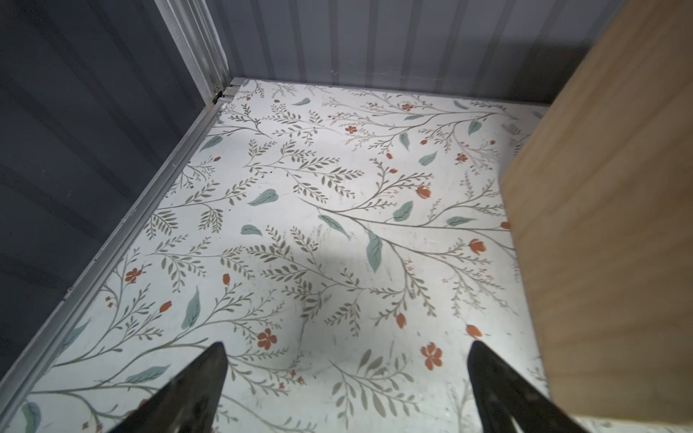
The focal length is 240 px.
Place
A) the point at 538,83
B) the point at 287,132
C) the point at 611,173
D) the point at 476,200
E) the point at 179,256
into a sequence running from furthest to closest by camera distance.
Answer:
the point at 538,83, the point at 287,132, the point at 476,200, the point at 179,256, the point at 611,173

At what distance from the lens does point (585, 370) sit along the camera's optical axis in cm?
14.7

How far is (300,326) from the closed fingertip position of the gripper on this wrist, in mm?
113

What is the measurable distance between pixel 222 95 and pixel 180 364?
0.367 metres

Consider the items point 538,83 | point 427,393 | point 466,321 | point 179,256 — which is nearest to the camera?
point 427,393

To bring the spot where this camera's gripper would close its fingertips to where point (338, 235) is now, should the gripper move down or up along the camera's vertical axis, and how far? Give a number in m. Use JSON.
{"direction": "up", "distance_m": 0.033}

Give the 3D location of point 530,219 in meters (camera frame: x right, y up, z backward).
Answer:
(0.161, -0.003, -0.213)

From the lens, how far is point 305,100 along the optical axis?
36.0 cm

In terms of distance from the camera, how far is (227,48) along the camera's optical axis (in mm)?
397

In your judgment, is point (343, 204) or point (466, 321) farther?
point (343, 204)

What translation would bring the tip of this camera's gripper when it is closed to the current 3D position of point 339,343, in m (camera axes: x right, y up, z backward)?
(-0.005, -0.041, -0.095)

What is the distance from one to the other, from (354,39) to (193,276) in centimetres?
36.1

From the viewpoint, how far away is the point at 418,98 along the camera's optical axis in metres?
0.360

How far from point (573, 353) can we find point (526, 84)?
1.184 ft

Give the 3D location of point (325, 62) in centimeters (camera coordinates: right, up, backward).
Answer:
(-3.5, 23.2, -39.3)

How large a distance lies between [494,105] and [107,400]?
50.1 centimetres

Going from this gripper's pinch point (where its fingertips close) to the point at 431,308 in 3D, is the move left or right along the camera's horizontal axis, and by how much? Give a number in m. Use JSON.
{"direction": "right", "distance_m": 0.071}

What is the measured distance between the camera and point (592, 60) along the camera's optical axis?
0.167 m

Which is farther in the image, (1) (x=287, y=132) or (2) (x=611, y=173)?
(1) (x=287, y=132)

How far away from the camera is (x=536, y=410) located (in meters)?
0.062

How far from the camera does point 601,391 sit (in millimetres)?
137

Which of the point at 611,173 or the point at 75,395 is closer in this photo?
the point at 611,173

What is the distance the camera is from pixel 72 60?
9.56 inches

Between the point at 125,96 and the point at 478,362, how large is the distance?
16.62 inches

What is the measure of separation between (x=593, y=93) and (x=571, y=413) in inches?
7.71

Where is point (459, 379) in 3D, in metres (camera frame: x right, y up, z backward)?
(0.082, -0.111, -0.176)

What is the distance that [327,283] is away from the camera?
214mm
